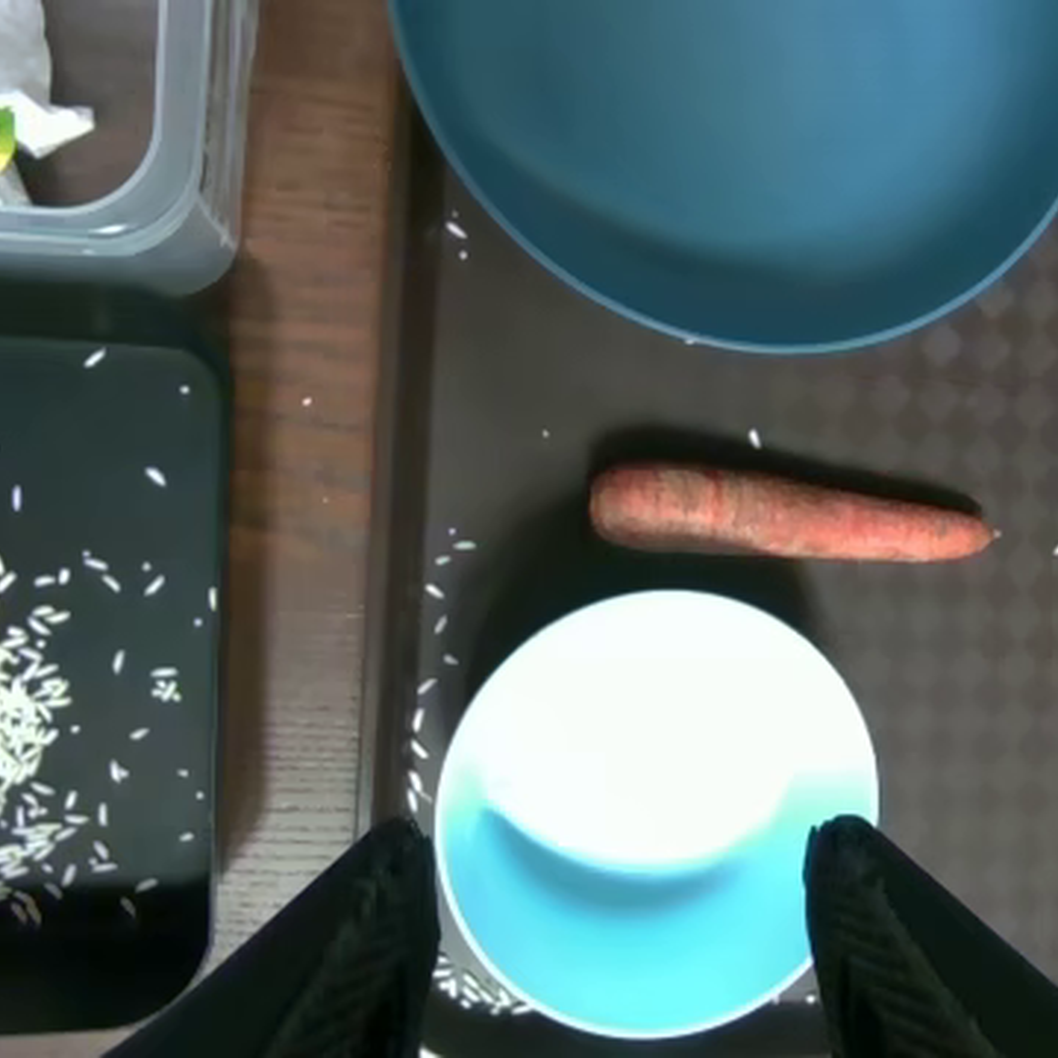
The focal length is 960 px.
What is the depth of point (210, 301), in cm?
27.4
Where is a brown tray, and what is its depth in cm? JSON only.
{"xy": [1053, 662], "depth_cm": 32.1}
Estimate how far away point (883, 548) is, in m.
0.290
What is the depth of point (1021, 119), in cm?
28.1
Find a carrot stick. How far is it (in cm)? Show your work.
Location: (668, 504)
Endpoints: (789, 557), (793, 484)
Span in the image = √((793 − 789)² + (557 − 484)²) = 73 px
Physical span ≈ 2.2 cm
Depth = focal length × physical span ÷ span in the image = 960 × 2.2 ÷ 73 = 28.9 cm
